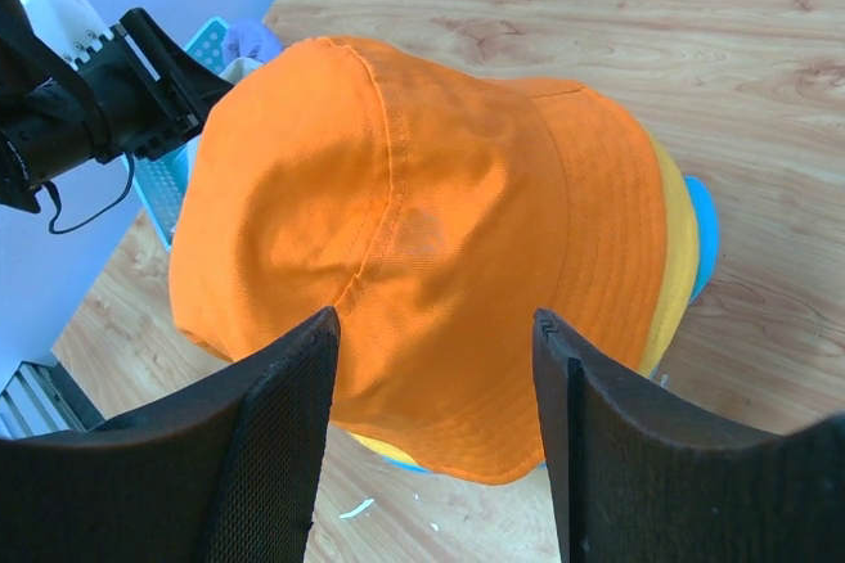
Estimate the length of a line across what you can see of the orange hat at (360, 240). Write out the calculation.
Physical size ~ 21.2 cm
Endpoints: (185, 197), (672, 318)
Size in the image = sqrt((672 - 185)**2 + (318 - 197)**2) = 502 px
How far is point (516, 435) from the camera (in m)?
0.246
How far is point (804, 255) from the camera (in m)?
0.356
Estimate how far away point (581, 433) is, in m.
0.090
